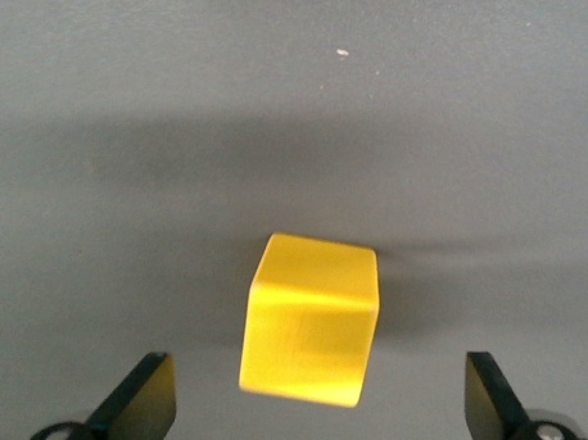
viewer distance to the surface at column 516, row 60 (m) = 0.195
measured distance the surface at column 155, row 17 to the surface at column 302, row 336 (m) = 0.142
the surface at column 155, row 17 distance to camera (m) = 0.206
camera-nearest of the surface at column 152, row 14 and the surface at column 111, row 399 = surface at column 111, row 399
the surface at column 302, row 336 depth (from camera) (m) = 0.192
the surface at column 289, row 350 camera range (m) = 0.195
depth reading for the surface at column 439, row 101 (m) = 0.205
